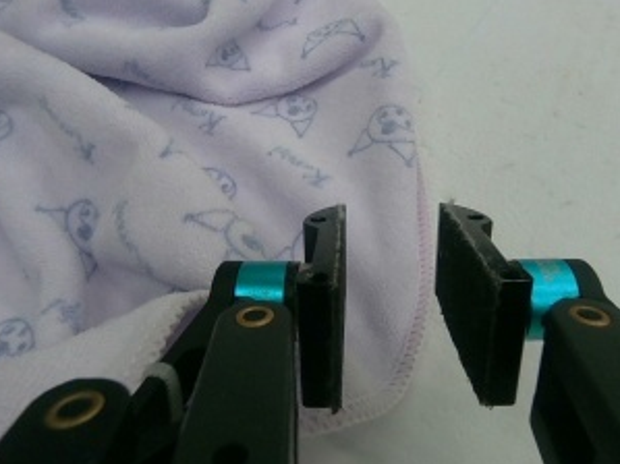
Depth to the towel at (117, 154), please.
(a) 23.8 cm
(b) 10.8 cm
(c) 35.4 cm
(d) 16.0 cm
(d) 16.0 cm

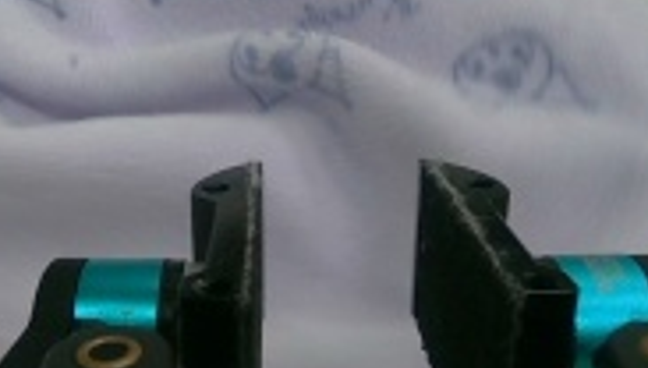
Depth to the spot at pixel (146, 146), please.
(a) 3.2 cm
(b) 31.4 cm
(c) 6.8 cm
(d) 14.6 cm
(d) 14.6 cm

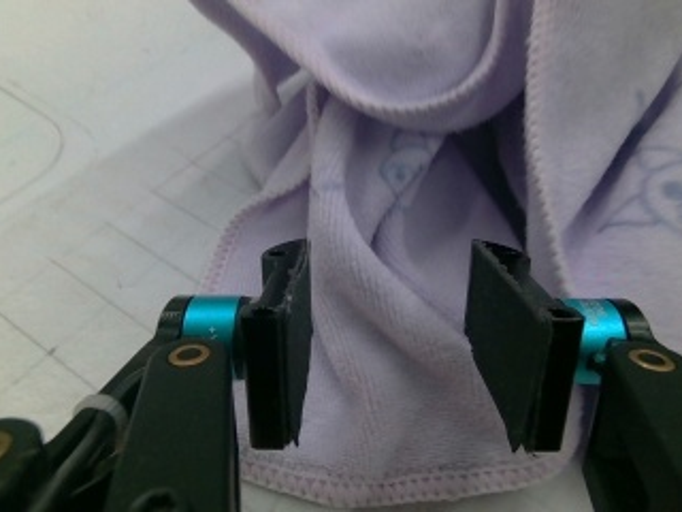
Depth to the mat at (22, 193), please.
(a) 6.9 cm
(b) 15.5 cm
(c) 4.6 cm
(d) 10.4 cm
(b) 15.5 cm

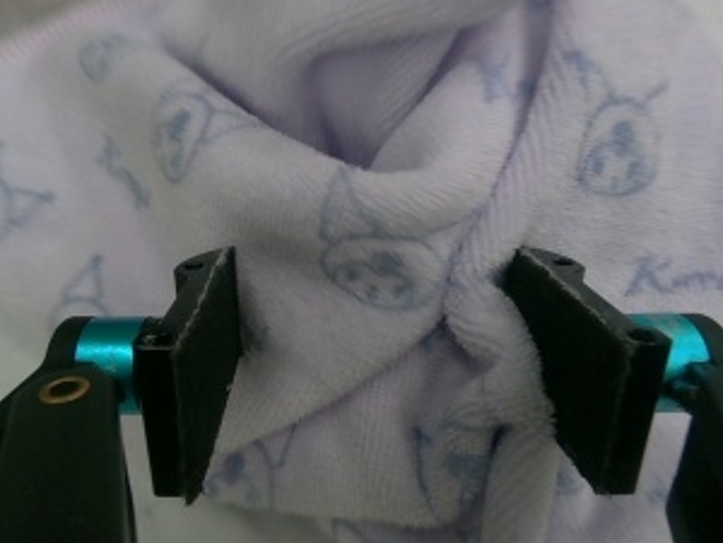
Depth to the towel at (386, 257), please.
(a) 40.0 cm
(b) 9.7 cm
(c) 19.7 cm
(b) 9.7 cm

